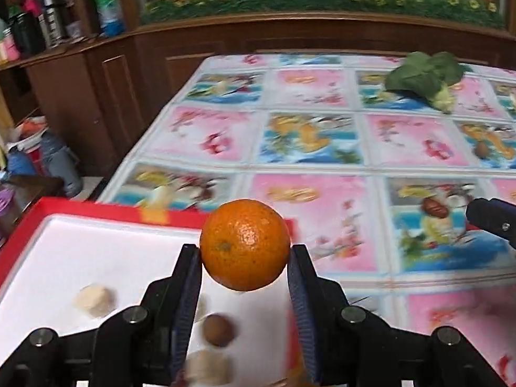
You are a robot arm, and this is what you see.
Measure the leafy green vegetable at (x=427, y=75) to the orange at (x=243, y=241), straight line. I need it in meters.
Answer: 0.455 meters.
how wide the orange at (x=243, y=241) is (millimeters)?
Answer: 31 millimeters.
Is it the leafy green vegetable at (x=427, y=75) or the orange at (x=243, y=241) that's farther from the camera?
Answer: The leafy green vegetable.
